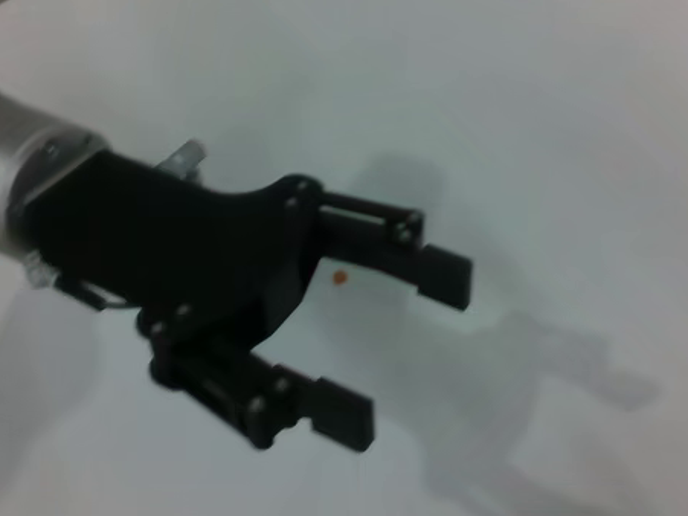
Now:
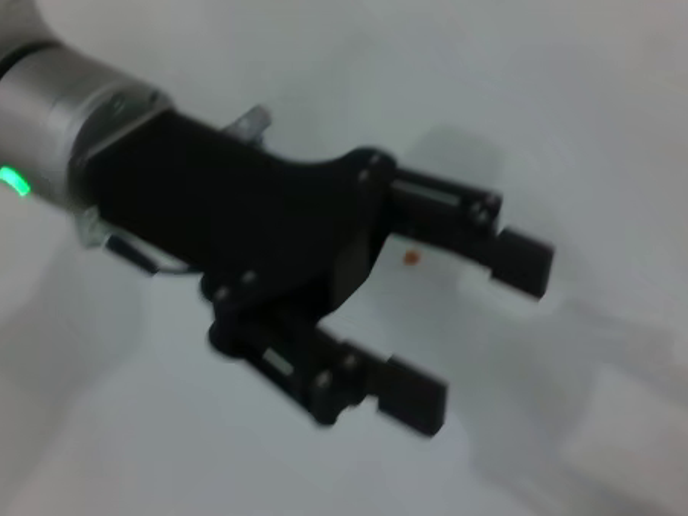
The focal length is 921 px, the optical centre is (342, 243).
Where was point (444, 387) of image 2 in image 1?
[370, 402]
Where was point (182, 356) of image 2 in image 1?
[138, 392]
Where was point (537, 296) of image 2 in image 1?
[461, 309]
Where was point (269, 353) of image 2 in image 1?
[207, 382]
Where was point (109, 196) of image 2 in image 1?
[47, 239]
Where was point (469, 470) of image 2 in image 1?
[420, 485]
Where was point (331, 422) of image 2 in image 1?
[268, 444]
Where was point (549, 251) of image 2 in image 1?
[469, 263]
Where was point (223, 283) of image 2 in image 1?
[159, 318]
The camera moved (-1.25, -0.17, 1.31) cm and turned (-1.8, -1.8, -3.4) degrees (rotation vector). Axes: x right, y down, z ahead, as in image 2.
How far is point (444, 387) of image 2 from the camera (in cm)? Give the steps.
Match in image 1: (370, 402)
Lens distortion: small
With the camera's turn undone = (370, 402) rotated by (1.8, 1.8, 3.4) degrees = (390, 375)
Shift in x = 390 - 444 = -54 px
Pixels from centre = 390 - 342 = 48 px
Depth = (focal length * move right - pixels from centre * move ahead) / shift = (921 * (-1.25) - 48 * 1.31) / (-54) = (-1151.25 - 62.88) / (-54) = -1214.13 / (-54) = 22.5 cm
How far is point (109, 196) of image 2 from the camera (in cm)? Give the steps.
Match in image 1: (47, 239)
Lens distortion: small
With the camera's turn undone = (47, 239) rotated by (1.8, 1.8, 3.4) degrees = (80, 194)
Shift in x = 80 - 109 = -29 px
Pixels from centre = 80 - 342 = -262 px
Depth = (focal length * move right - pixels from centre * move ahead) / shift = (921 * (-1.25) - (-262) * 1.31) / (-29) = (-1151.25 - (-343.22)) / (-29) = -808.03 / (-29) = 27.9 cm
